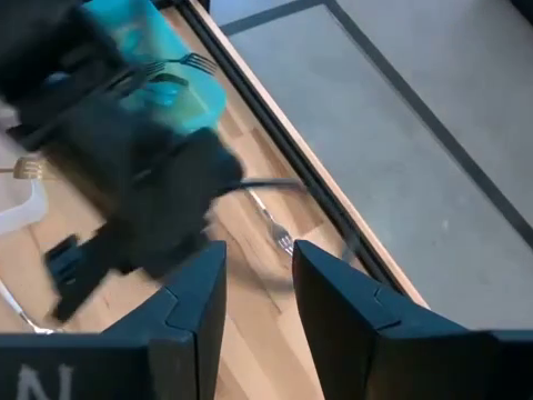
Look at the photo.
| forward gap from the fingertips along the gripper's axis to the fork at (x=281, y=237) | 0.340 meters. |
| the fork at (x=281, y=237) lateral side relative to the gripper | Right. |
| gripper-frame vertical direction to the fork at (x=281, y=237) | Down. |
